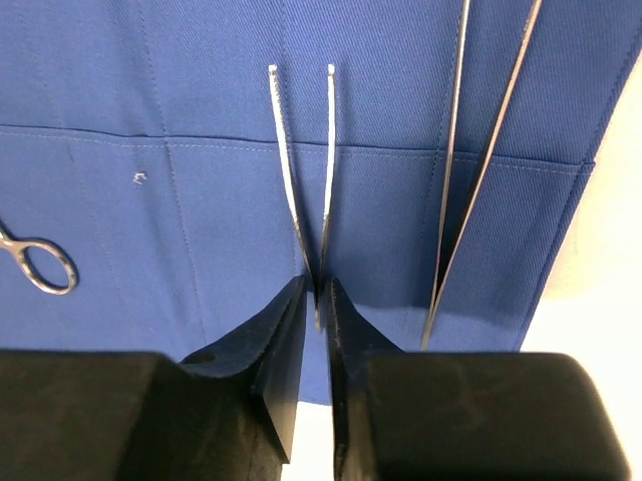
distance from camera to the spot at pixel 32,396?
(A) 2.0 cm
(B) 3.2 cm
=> (B) 3.2 cm
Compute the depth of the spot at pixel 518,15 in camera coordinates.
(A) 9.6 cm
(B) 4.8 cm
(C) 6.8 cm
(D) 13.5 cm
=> (A) 9.6 cm
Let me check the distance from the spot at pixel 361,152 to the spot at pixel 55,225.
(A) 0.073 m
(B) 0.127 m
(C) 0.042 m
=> (B) 0.127 m
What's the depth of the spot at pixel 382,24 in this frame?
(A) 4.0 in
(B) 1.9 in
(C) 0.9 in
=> (A) 4.0 in
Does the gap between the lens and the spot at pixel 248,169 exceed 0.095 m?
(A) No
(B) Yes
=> (B) Yes
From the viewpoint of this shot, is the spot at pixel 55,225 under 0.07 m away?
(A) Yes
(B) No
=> (B) No
